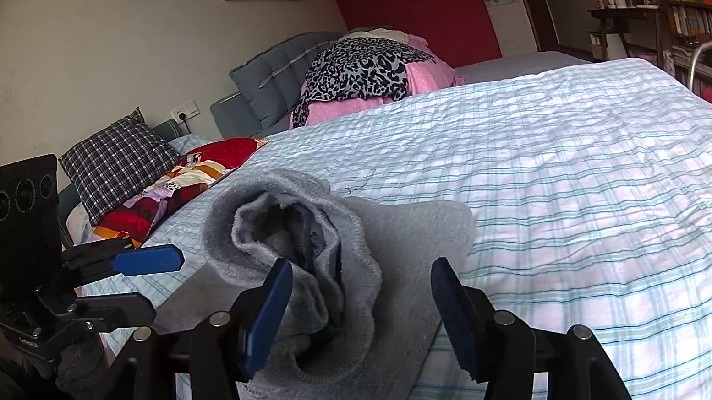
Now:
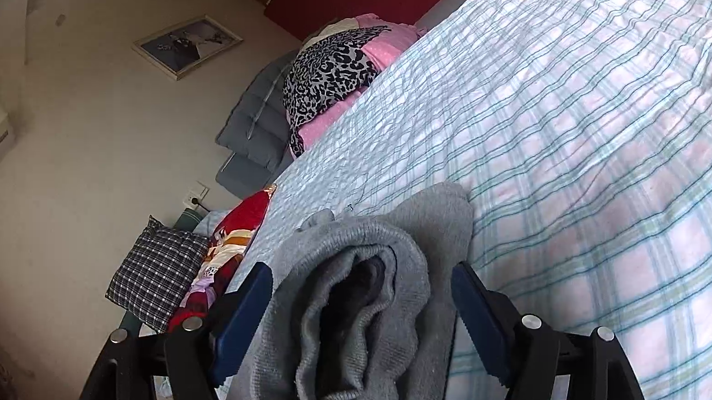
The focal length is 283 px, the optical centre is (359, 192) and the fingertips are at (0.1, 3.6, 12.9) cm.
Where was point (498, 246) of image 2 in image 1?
[492, 267]
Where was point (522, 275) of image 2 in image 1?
[510, 291]
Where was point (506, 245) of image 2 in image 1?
[500, 268]
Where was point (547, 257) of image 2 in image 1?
[533, 285]
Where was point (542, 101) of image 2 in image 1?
[557, 183]
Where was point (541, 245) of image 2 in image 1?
[529, 277]
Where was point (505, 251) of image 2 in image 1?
[498, 271]
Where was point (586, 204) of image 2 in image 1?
[569, 263]
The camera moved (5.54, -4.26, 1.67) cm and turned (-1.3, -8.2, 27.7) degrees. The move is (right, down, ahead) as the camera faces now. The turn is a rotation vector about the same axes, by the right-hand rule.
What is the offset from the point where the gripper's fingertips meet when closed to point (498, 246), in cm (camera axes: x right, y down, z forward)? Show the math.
Same point in image 1: (492, 267)
Lens distortion: too large to triangulate
Depth by eye ≈ 16.5 cm
Right of the camera ≈ 9.0 cm
Down from the camera ≈ 3.5 cm
Offset = (right, down, depth) - fingertips = (9.0, 3.5, 16.5) - (0.1, 3.6, 12.9) = (8.9, -0.1, 3.6) cm
Would the fingertips close on that exact spot? no
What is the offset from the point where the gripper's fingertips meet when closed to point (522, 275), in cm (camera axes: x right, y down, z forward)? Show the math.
Same point in image 1: (510, 291)
Lens distortion: too large to triangulate
Depth by eye ≈ 13.1 cm
Right of the camera ≈ 8.9 cm
Down from the camera ≈ 4.5 cm
Offset = (right, down, depth) - fingertips = (8.9, 4.5, 13.1) - (0.1, 3.6, 12.9) = (8.8, 0.9, 0.2) cm
Would the fingertips close on that exact spot? no
